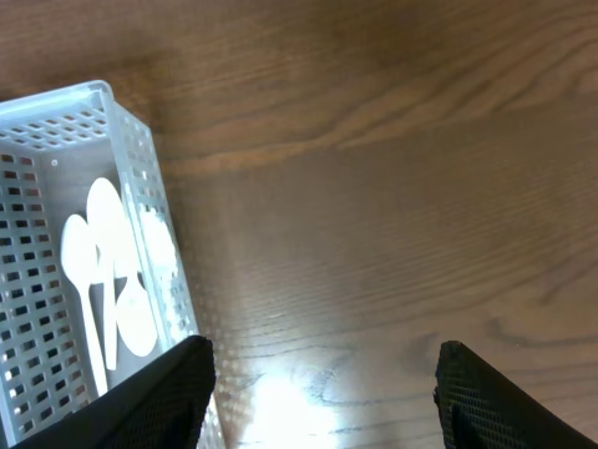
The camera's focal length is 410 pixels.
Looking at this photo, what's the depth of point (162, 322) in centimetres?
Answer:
28.0
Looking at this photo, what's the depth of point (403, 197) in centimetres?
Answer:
35.9
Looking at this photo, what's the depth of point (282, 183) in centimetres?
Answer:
36.5
